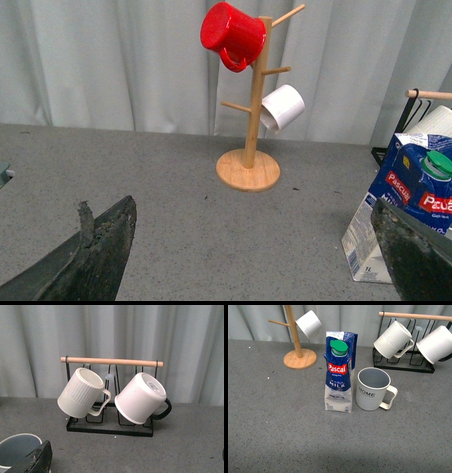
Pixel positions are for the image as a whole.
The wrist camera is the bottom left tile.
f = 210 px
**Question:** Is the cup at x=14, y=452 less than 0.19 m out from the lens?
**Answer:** No

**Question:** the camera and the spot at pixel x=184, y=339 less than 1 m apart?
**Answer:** Yes

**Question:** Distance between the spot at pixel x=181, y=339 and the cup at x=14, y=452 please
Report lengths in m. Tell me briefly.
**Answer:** Approximately 0.530 m.

